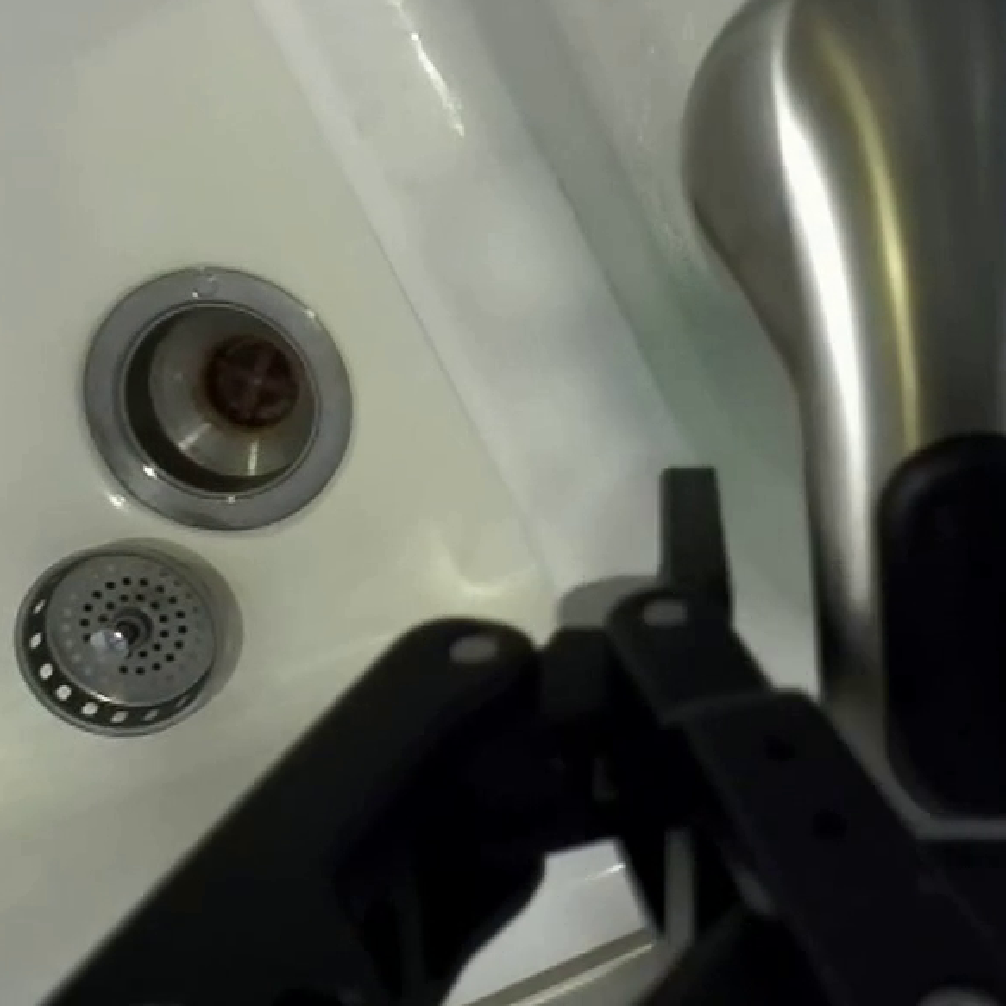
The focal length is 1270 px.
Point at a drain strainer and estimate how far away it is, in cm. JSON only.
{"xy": [114, 641], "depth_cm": 53.3}
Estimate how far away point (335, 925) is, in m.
0.09
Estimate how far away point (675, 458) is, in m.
0.37
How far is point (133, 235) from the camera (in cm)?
52.2
